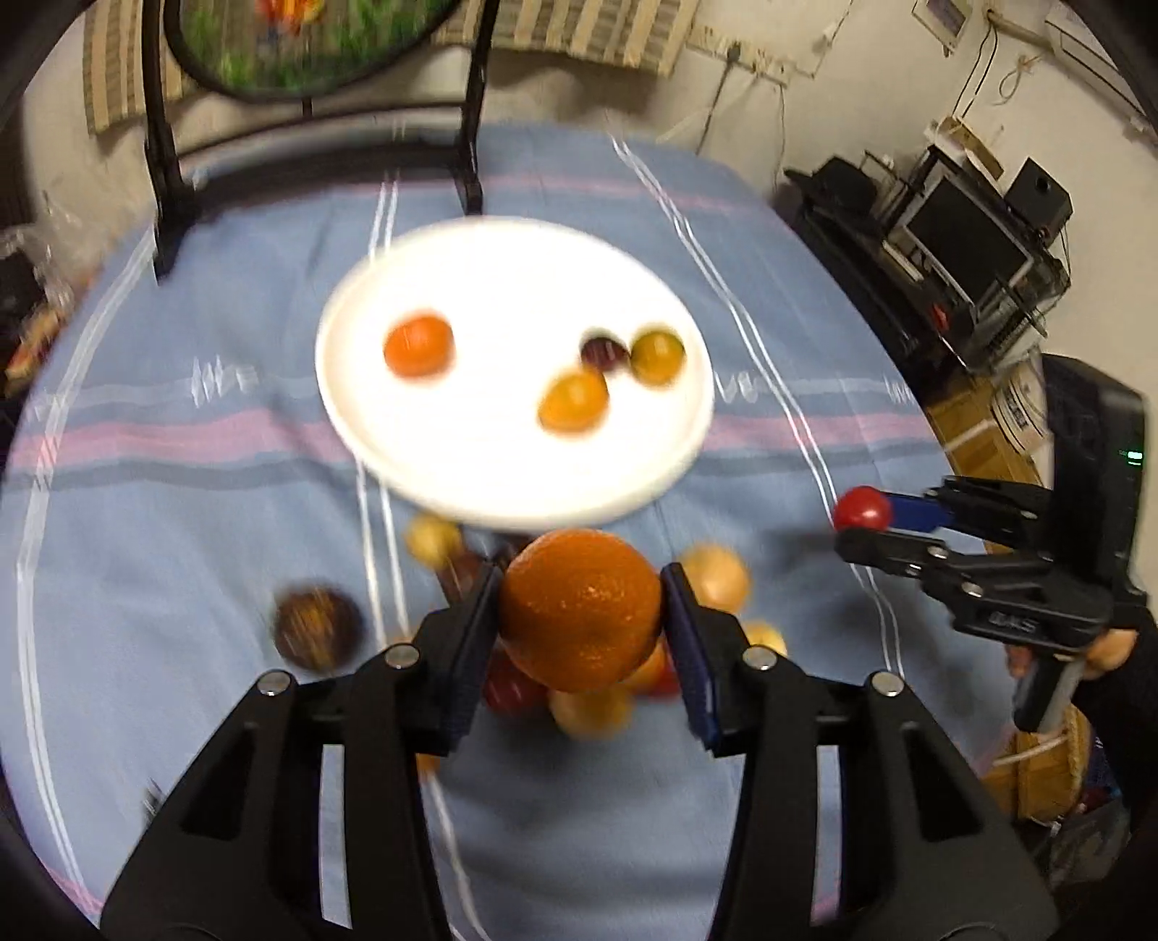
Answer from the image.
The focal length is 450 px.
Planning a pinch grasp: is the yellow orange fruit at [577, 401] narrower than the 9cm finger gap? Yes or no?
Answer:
yes
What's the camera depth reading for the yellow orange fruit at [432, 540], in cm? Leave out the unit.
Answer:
20.4
